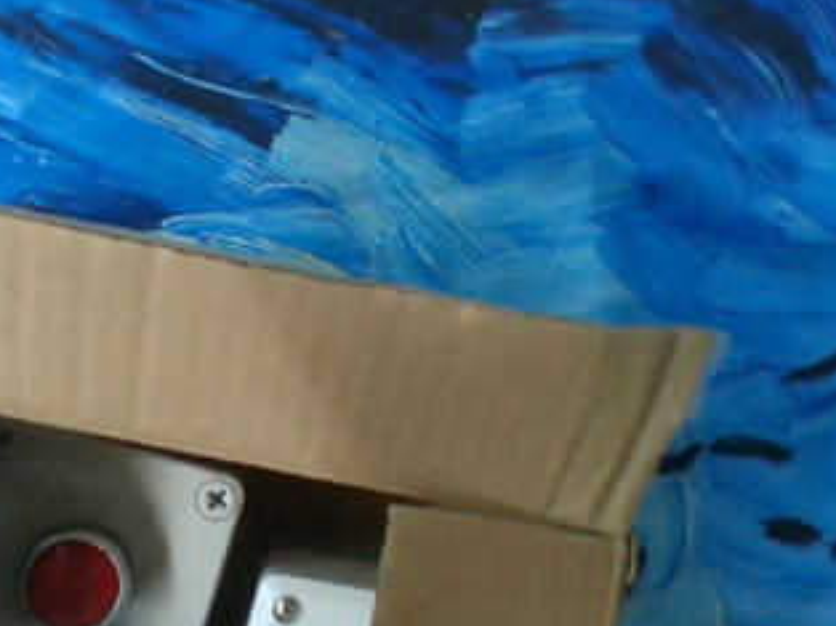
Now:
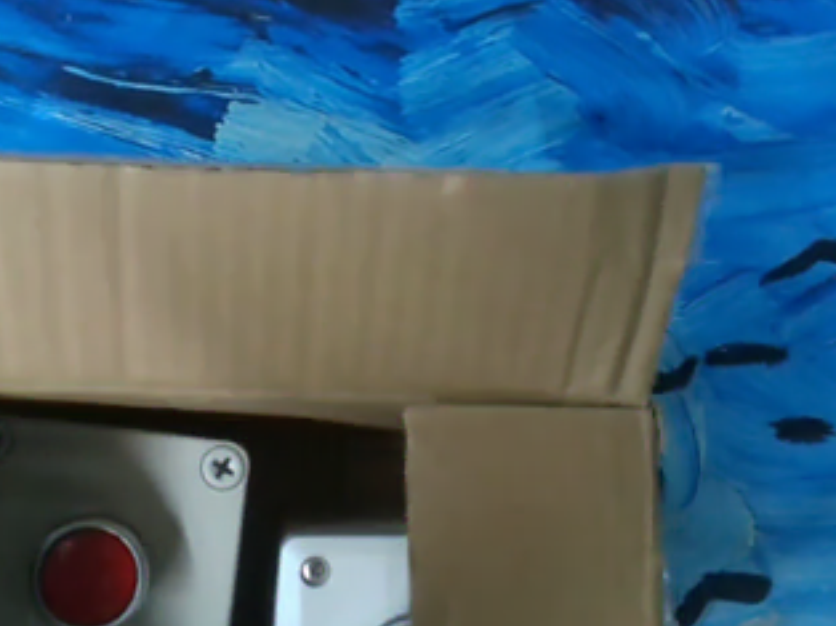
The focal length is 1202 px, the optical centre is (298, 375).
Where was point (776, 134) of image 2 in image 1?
[824, 236]
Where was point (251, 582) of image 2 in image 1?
[226, 609]
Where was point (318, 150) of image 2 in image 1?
[370, 177]
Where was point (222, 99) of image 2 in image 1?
[284, 111]
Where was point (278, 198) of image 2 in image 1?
[300, 299]
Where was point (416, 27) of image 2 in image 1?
[488, 69]
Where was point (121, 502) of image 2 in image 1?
[116, 517]
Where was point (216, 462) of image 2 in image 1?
[212, 493]
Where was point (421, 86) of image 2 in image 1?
[482, 130]
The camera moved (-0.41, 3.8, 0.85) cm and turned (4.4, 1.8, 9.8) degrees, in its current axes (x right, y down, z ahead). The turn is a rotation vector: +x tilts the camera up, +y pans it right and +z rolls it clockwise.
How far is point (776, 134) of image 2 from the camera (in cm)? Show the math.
Match in image 1: (824, 236)
Lens distortion: small
With the camera's turn undone = (824, 236) rotated by (-4.4, -1.8, -9.8) degrees = (753, 247)
Disparity in y = 247 - 134 = 113 px
Pixels from centre = 247 - 375 = -128 px
Depth = (focal length · move down - pixels from centre · move ahead) / disparity = (1202 · 3.8 - (-128) · 0.85) / 113 = (4567.6 - (-108.8)) / 113 = 4676.4 / 113 = 41.4 cm
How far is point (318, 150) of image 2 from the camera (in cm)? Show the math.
Match in image 1: (370, 177)
Lens distortion: small
With the camera's turn undone = (370, 177) rotated by (-4.4, -1.8, -9.8) degrees = (305, 264)
Disparity in y = 264 - 150 = 114 px
Pixels from centre = 264 - 375 = -111 px
Depth = (focal length · move down - pixels from centre · move ahead) / disparity = (1202 · 3.8 - (-111) · 0.85) / 114 = (4567.6 - (-94.35)) / 114 = 4661.95 / 114 = 40.9 cm
